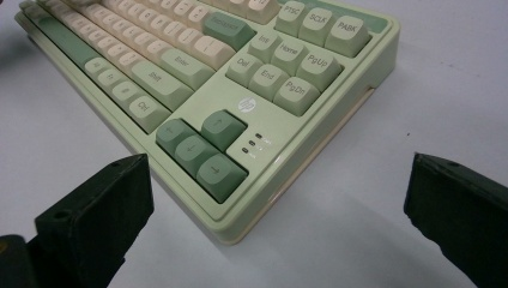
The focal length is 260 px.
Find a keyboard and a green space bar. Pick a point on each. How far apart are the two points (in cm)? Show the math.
Keyboard: at (227, 83), depth ~ 15.4 cm
Green space bar: at (73, 46), depth ~ 21.1 cm
Offset in the image plane ~ 13.8 cm
Depth offset = 21.1 - 15.4 = 5.7 cm
Total distance = sqrt(offset in the image plane**2 + depth offset**2) = sqrt(13.8**2 + 5.7**2) = 14.9 cm
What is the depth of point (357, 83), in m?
0.138
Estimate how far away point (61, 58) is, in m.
0.214
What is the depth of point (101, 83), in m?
0.175
